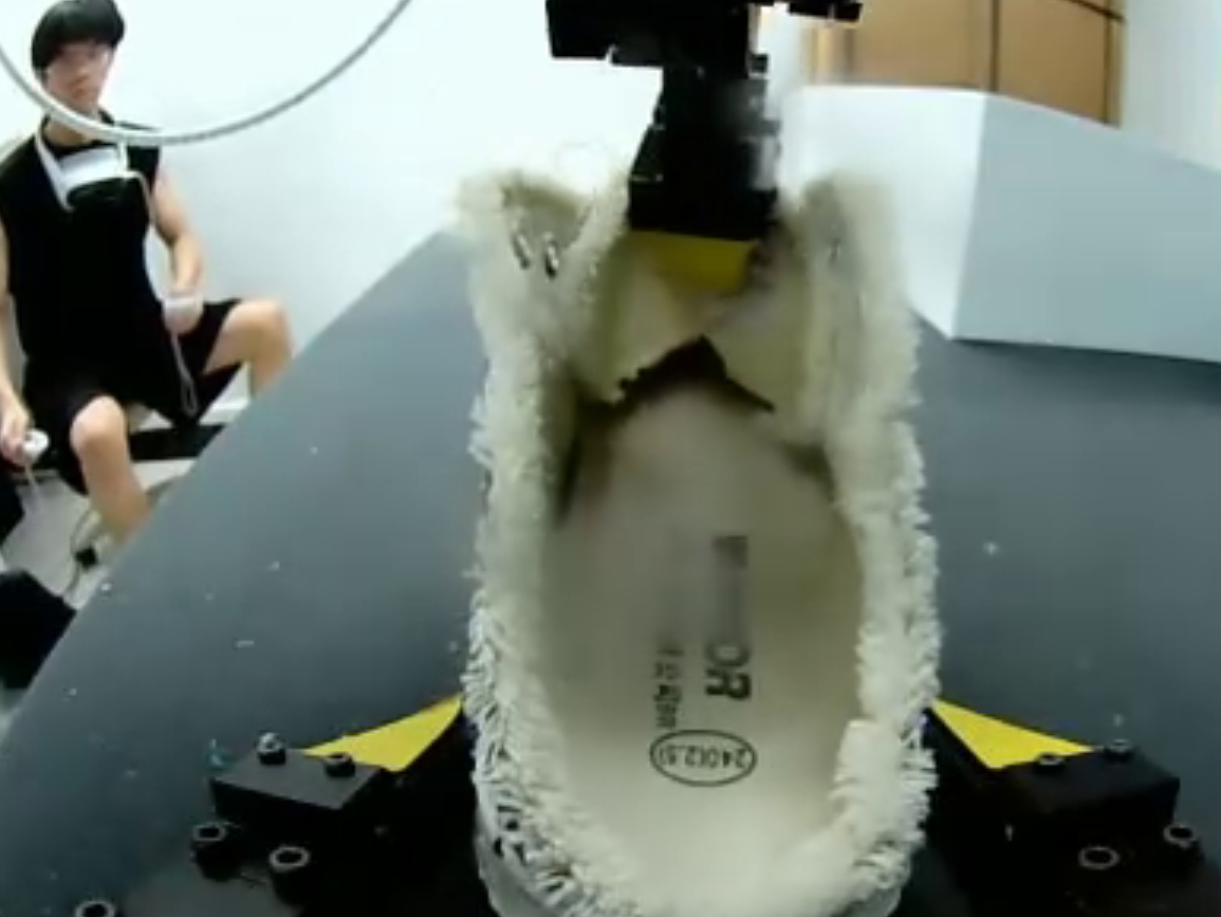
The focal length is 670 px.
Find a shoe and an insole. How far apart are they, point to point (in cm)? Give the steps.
Shoe: pixel (702, 677), depth: about 11.9 cm
Insole: pixel (702, 582), depth: about 13.2 cm
Difference in the image plane: about 1.6 cm
Depth difference = 13.2 - 11.9 = 1.3 cm
Total distance = sqrt(difference in the image plane^2 + depth difference^2) = sqrt(1.6^2 + 1.3^2) = 2.1 cm
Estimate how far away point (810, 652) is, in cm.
12.2
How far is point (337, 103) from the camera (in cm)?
119.5
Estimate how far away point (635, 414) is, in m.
0.147
